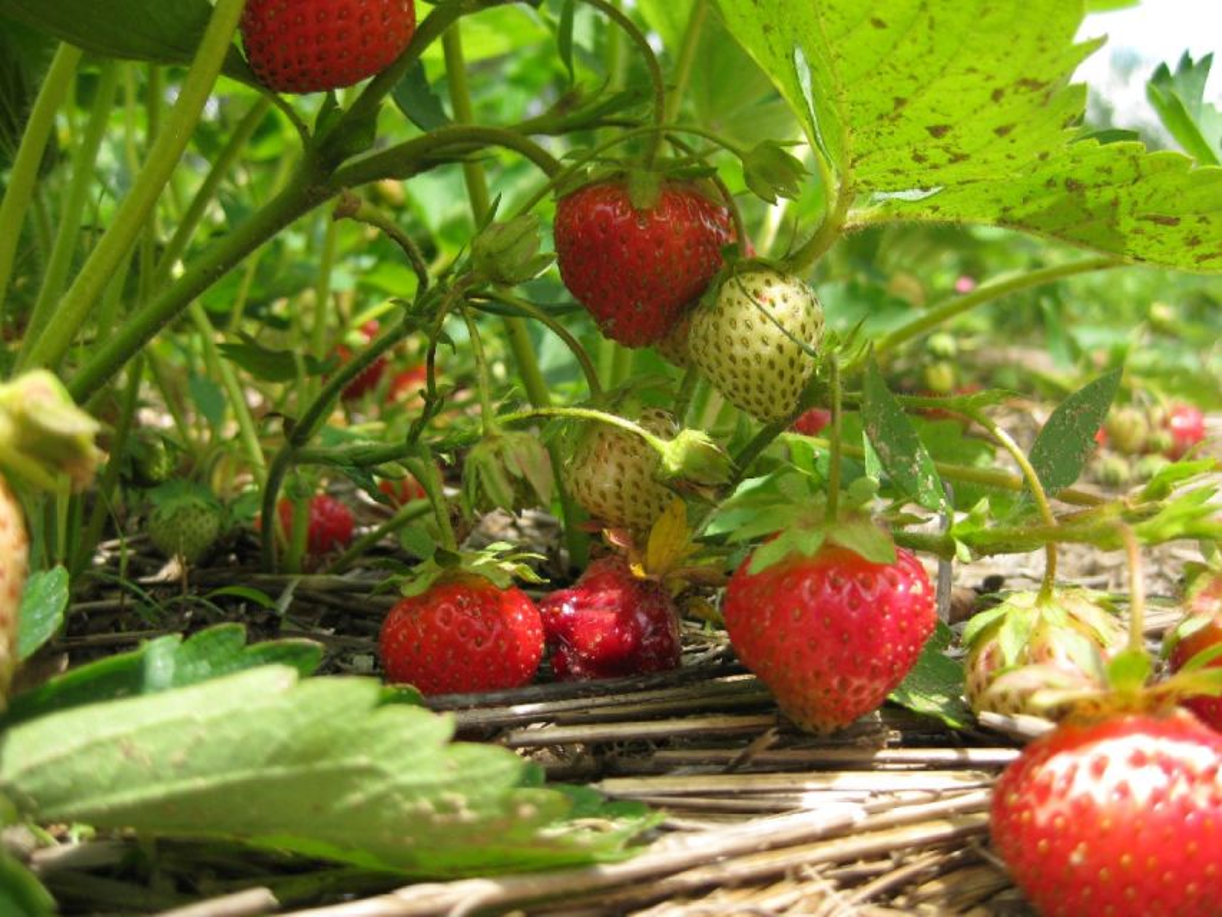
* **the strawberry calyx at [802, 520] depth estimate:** 31.2 cm
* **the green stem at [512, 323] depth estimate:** 40.4 cm
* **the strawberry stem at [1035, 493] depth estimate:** 32.4 cm
